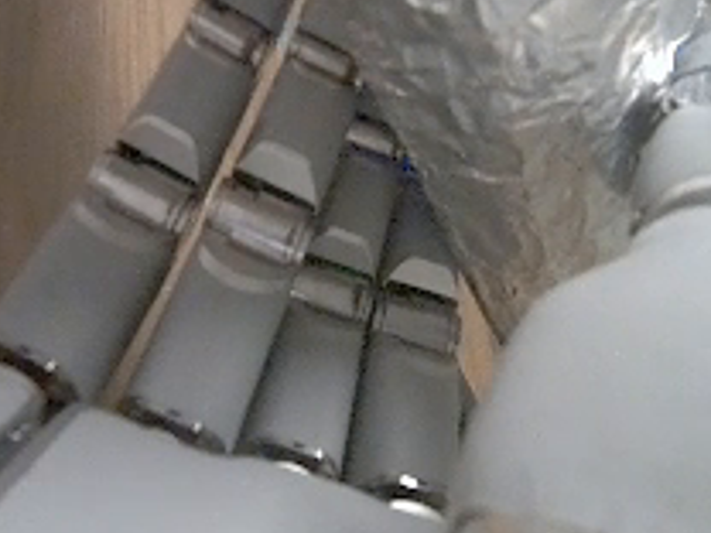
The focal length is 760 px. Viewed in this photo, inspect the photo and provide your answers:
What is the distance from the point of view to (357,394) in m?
0.113

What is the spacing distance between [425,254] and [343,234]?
1.4 centimetres

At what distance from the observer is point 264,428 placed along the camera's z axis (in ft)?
0.332

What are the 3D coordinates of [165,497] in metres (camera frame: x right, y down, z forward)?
(-0.017, 0.019, 0.069)

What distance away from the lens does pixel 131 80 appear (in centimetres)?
32.2

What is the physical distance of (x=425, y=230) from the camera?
4.92 inches

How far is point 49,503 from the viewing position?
0.215 feet

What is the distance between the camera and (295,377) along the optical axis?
0.107m

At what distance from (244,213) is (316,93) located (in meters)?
0.024

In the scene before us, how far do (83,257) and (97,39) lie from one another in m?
0.242

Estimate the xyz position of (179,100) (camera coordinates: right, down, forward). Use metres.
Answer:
(-0.026, -0.023, 0.114)

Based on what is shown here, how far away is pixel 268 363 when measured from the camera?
108mm

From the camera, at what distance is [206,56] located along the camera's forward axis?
0.389 ft

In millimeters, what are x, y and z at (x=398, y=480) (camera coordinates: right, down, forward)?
(6, 27, 103)

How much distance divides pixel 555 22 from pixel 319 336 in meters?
0.051

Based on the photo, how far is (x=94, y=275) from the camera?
0.097m
